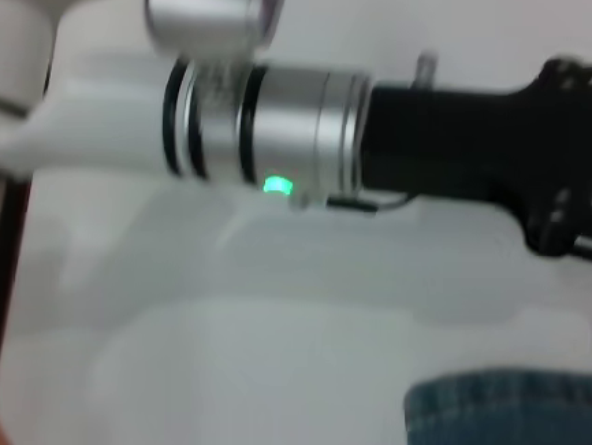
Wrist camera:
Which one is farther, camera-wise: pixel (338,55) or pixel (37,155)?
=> Farther: pixel (338,55)
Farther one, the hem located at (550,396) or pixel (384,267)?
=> It would be pixel (384,267).
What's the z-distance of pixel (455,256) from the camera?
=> Pixel (455,256) sits about 43.2 centimeters away.
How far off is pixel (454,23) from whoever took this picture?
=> Around 55.8 centimeters.
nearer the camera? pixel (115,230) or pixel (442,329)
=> Should be pixel (442,329).
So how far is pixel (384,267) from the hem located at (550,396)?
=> About 11.0 centimeters, straight-line.
